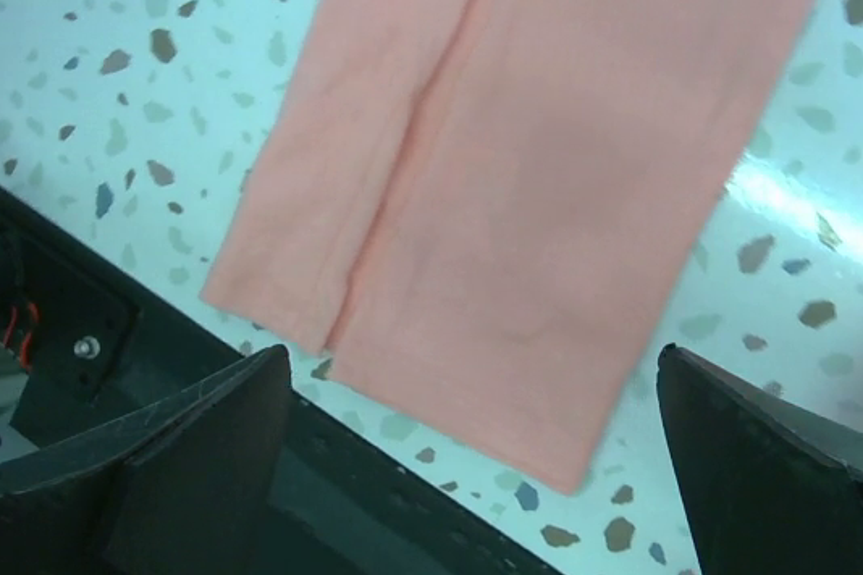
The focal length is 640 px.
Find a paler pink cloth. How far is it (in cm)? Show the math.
Position in the image: (535, 76)
Edges: (320, 4), (717, 194)
Size in pixels = √((717 − 320)² + (194 − 4)²) = 440 px
Actual size ≈ 22.8 cm
Depth = focal length × actual size / size in pixels = 640 × 22.8 / 440 = 33.2 cm
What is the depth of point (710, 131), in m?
0.298
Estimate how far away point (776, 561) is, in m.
0.092
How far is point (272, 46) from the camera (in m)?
0.348
